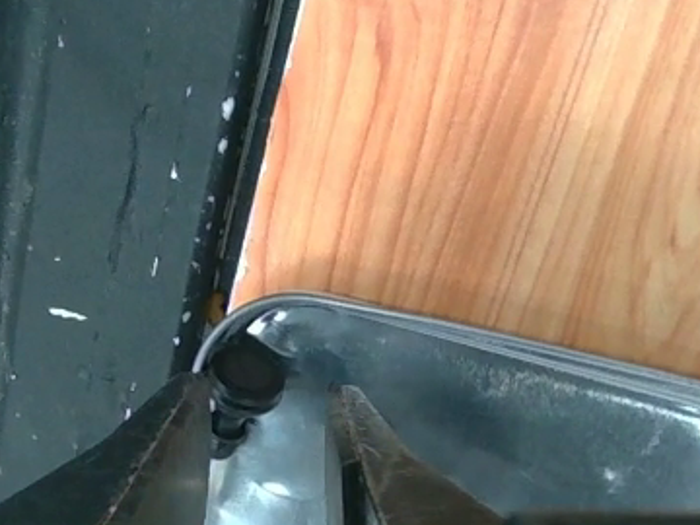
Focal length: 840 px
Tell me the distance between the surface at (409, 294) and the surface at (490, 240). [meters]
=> 0.019
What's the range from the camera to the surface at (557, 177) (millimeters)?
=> 157
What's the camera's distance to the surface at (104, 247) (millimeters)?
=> 177
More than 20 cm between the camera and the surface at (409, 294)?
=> no
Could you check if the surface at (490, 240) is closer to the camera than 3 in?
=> no
